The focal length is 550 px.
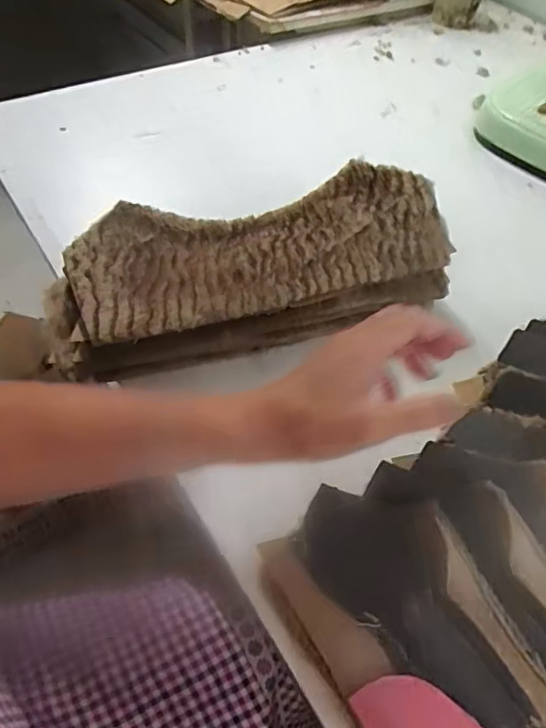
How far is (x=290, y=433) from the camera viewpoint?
1.030ft

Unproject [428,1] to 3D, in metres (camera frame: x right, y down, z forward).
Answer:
(0.288, -0.670, 1.010)

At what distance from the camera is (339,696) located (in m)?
0.345

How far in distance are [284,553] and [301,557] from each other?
0.50 inches

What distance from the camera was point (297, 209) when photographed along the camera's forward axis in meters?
0.526

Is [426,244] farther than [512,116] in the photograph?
No

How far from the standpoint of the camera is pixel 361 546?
14.29 inches

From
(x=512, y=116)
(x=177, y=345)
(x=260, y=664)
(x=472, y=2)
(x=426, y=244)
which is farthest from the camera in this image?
(x=472, y=2)

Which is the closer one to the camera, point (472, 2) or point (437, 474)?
point (437, 474)

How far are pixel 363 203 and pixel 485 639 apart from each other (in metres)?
0.373

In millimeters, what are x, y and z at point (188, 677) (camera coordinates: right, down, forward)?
(-61, 226, 393)

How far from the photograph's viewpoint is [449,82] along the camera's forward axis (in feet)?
2.896

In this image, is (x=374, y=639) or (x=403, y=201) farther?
(x=403, y=201)

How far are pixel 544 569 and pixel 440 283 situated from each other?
0.279 meters

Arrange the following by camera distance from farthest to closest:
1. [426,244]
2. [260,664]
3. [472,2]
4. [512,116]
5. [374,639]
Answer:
[472,2]
[512,116]
[426,244]
[260,664]
[374,639]

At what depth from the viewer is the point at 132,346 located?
1.500ft

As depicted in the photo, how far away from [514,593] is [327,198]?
370 millimetres

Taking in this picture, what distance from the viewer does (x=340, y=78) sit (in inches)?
34.14

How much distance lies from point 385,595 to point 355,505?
0.193 feet

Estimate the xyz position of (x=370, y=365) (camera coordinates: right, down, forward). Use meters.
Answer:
(0.057, 0.001, 0.319)

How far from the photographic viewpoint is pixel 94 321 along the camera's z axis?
0.440 meters

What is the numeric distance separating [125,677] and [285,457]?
21.4 centimetres

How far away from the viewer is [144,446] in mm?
340
